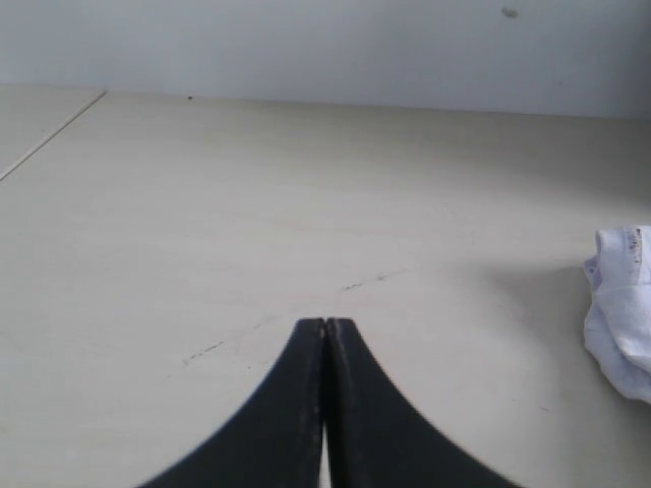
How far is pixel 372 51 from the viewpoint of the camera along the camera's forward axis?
2.055ft

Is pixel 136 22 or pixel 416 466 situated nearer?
pixel 416 466

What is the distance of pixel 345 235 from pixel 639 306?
0.218m

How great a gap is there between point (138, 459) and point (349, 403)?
235 millimetres

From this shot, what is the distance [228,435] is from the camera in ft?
0.229

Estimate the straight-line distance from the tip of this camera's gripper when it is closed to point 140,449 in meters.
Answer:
0.205

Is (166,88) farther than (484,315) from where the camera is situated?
Yes

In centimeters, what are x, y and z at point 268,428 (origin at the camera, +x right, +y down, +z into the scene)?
(-0.8, 3.0, 7.2)

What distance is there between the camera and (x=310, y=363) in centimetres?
9.3

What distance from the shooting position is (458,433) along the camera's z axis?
282 mm

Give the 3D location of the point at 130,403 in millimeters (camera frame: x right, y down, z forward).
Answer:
(-113, 106, 296)

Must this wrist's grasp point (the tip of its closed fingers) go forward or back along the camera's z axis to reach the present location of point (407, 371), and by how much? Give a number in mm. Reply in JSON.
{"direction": "forward", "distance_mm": 196}

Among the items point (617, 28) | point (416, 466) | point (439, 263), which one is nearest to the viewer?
point (416, 466)

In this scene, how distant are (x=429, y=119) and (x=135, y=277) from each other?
41.2 cm

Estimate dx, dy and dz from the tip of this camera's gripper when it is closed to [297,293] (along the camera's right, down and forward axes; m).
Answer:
(-0.021, 0.022, 0.252)

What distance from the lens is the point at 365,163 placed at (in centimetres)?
53.8

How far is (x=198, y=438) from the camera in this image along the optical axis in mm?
278

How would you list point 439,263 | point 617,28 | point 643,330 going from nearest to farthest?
point 643,330 < point 439,263 < point 617,28

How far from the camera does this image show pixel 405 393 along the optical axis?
0.303 meters

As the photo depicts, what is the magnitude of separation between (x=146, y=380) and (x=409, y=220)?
0.254m

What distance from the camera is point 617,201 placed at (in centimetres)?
48.0

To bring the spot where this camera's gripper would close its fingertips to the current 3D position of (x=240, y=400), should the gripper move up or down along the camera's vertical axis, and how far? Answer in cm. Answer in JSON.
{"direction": "down", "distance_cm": 7.4}

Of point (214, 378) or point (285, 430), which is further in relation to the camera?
point (214, 378)

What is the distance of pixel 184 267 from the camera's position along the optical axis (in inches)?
15.52

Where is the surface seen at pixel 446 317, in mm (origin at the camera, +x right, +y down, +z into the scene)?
(86, 68, 353)

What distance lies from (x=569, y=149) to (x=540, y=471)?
1.327 feet
